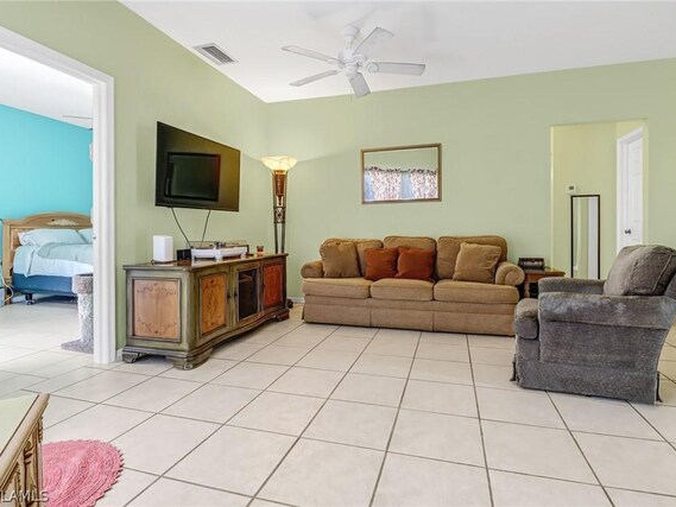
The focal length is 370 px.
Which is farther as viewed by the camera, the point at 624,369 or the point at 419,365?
the point at 419,365

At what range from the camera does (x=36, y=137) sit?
5691mm

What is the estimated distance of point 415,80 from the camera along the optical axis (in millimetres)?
4406

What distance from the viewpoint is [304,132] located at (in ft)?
16.7

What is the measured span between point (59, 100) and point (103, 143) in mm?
3259

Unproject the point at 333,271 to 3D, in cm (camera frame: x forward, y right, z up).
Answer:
(419, -5, -20)

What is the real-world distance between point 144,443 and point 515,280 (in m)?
3.19

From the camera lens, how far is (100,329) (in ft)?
9.51

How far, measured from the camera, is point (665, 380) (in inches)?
95.4

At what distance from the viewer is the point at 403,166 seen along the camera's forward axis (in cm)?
467

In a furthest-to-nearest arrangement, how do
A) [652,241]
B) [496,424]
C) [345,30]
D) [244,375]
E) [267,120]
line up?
[267,120], [652,241], [345,30], [244,375], [496,424]

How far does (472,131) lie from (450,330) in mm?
2425

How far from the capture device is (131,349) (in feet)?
9.59

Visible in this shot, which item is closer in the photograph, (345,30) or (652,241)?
(345,30)

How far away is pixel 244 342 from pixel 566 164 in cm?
539

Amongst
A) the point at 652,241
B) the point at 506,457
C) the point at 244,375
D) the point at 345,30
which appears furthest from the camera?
the point at 652,241

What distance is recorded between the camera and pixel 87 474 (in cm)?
151

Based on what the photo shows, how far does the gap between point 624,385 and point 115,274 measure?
3556 millimetres

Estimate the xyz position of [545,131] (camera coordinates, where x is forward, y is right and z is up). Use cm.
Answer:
(418, 238, 140)

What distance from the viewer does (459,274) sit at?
12.7ft

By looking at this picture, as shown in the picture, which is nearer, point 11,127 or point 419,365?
point 419,365

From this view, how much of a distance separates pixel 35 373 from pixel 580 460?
3423 millimetres

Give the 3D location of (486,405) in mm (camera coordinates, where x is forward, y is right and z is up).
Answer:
(2117, 858, -878)
